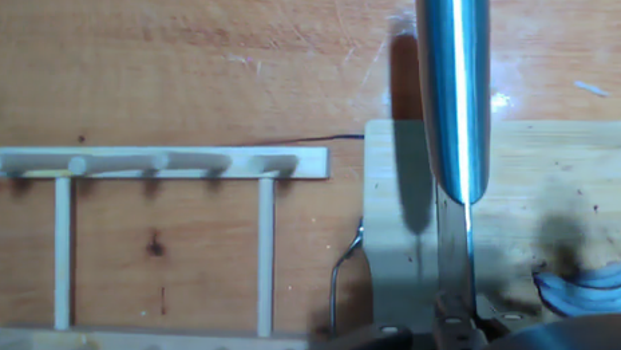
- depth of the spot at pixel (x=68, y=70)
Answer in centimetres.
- About 41.6 centimetres from the camera.
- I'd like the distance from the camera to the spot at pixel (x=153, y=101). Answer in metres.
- It's about 0.408 metres away.
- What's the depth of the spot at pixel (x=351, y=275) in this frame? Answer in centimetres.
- Roughly 38.4 centimetres.
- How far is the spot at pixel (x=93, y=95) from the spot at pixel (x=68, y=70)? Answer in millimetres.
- Somewhere around 24 millimetres.
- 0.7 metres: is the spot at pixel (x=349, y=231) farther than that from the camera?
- nope
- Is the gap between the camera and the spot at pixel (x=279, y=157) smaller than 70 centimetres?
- yep
